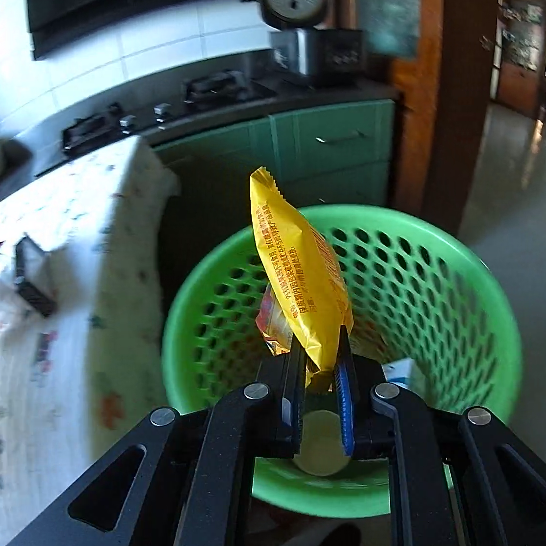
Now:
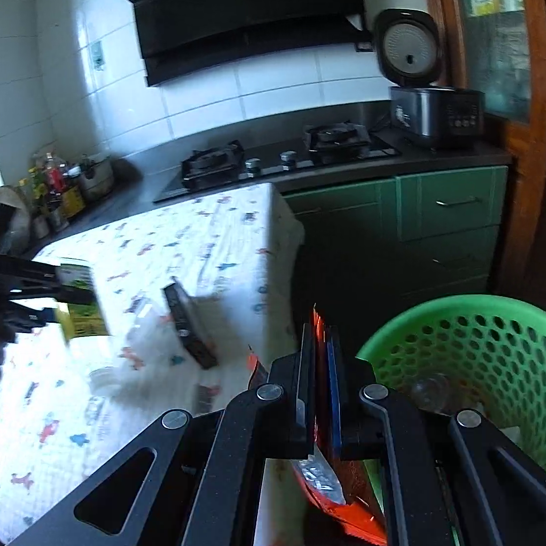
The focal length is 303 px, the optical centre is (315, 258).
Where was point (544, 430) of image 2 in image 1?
[444, 359]
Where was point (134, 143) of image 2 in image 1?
[22, 121]
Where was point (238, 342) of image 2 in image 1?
[76, 284]
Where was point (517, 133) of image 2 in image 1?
[404, 68]
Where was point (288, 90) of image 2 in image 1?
[169, 46]
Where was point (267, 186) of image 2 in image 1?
[135, 138]
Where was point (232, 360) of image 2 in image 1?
[70, 304]
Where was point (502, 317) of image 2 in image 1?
[365, 229]
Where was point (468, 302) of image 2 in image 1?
[320, 215]
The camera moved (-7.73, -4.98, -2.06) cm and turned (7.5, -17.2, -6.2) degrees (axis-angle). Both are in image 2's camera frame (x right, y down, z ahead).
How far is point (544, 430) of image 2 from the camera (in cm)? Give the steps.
Same point in image 1: (444, 359)
Lens distortion: too large to triangulate
Estimated depth ≈ 23.9 cm
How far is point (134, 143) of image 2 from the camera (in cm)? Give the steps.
Same point in image 1: (22, 121)
Lens distortion: too large to triangulate
Estimated depth ≈ 110.1 cm
